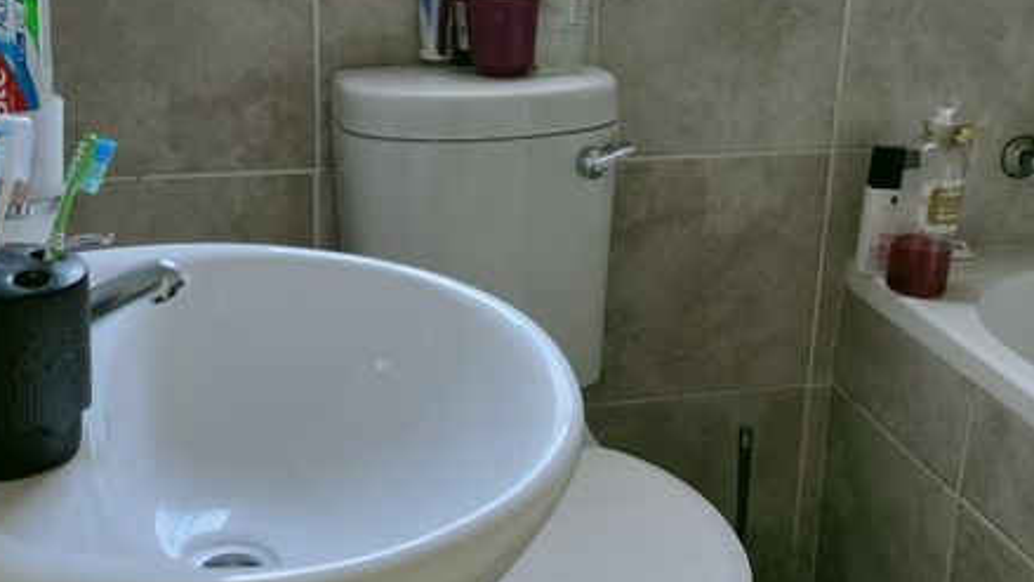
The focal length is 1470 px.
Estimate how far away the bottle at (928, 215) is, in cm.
194.7
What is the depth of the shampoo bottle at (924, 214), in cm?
194.7
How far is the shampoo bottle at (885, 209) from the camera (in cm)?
198.2
